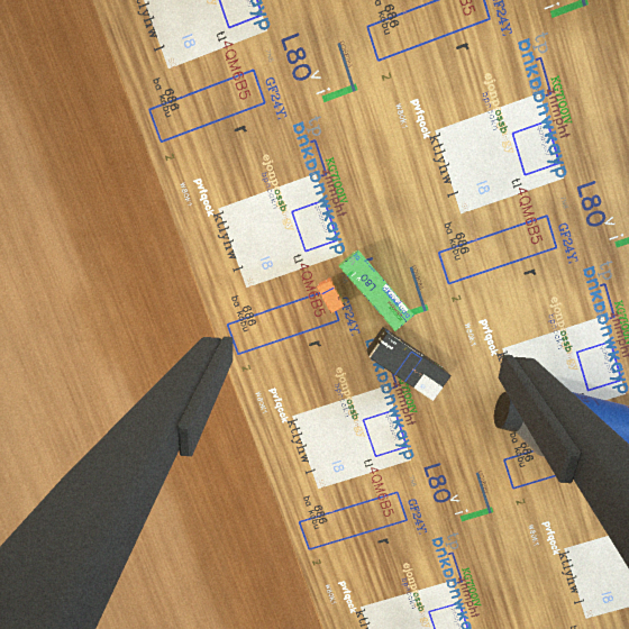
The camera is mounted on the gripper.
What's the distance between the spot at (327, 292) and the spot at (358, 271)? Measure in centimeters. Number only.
3.6

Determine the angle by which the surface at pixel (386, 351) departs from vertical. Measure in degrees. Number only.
90

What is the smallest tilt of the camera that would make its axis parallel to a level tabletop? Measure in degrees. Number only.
83

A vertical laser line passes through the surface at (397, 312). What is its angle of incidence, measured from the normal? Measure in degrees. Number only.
0

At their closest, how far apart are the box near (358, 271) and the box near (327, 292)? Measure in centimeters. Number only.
1.1

